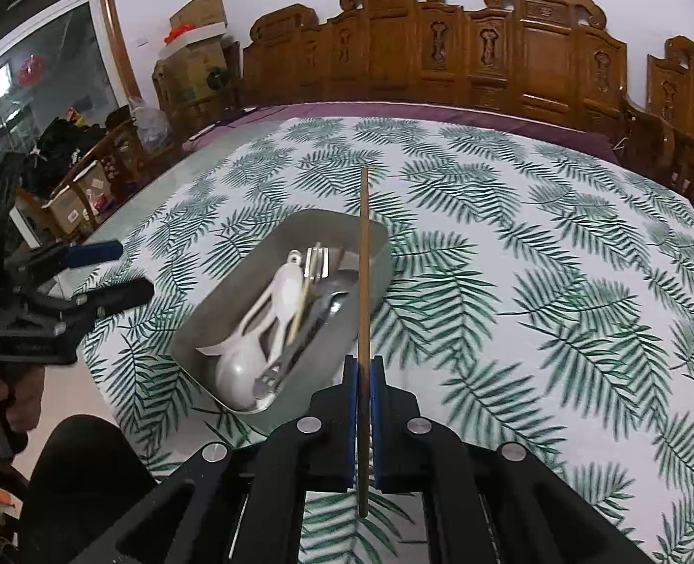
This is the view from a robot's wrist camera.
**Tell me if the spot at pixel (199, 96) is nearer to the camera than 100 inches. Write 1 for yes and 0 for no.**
1

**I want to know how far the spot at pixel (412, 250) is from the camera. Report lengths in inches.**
13.0 inches

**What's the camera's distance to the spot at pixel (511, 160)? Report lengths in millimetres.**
451 millimetres

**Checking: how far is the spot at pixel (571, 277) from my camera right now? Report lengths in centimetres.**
26.2 centimetres

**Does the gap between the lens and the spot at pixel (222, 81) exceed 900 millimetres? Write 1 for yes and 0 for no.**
1

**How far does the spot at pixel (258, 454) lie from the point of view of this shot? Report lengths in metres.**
0.072 metres

